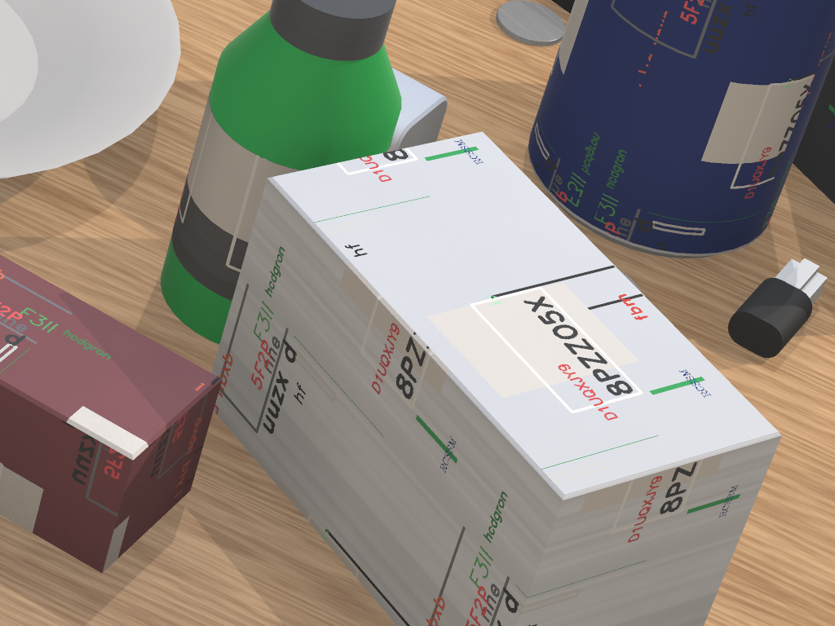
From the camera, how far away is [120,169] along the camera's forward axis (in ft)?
3.318

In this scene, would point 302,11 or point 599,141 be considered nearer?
point 302,11

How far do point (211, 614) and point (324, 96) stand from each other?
5.32 inches

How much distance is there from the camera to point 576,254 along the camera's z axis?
2.968ft

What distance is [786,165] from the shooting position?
104.1 centimetres

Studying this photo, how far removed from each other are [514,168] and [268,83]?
66 mm

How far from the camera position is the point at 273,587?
0.893m

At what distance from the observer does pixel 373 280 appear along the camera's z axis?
0.875 metres

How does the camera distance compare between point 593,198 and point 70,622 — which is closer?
point 70,622

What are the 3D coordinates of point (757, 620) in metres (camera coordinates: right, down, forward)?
(0.086, 0.078, 0.929)

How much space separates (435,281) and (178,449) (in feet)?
0.244

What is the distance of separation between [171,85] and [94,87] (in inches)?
0.87

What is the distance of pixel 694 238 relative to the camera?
3.401ft

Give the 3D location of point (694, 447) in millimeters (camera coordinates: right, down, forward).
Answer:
(65, 31, 856)

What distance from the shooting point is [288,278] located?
0.900m

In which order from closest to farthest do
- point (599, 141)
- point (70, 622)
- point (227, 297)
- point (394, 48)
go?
point (70, 622) → point (227, 297) → point (599, 141) → point (394, 48)

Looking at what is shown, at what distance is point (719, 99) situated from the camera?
1.006m
